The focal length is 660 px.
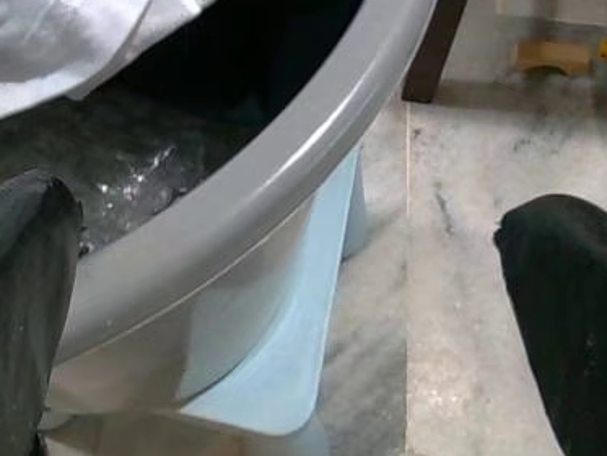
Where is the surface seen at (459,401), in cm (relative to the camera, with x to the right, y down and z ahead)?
(15.4, 17.2, 67.3)

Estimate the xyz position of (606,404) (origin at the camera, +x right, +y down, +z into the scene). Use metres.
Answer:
(0.035, 0.020, 0.080)

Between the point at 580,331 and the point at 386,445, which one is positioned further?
the point at 386,445

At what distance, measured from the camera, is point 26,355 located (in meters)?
0.08

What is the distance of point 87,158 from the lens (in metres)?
0.20

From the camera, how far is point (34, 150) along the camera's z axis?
0.615 feet

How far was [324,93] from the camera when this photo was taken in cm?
13.7

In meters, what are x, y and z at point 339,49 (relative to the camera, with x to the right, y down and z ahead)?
(0.008, -0.039, 0.143)

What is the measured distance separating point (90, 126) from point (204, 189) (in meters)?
0.09

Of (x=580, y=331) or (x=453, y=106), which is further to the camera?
(x=453, y=106)

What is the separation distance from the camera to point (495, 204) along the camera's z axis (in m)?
0.76

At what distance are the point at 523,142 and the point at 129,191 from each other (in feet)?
2.22

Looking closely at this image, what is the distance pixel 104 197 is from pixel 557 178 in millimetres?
681

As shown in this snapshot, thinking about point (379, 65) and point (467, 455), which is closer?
point (379, 65)

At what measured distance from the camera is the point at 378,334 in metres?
0.69

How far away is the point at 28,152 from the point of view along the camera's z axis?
0.612 ft

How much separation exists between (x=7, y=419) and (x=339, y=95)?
0.09 m

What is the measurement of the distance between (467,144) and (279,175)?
692mm

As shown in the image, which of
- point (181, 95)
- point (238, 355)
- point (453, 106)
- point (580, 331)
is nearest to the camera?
point (580, 331)

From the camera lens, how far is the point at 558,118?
0.81 meters

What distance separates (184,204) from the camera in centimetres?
12.6

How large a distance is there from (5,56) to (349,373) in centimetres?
58.9

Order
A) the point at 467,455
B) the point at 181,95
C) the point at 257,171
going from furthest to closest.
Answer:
the point at 467,455 > the point at 181,95 > the point at 257,171
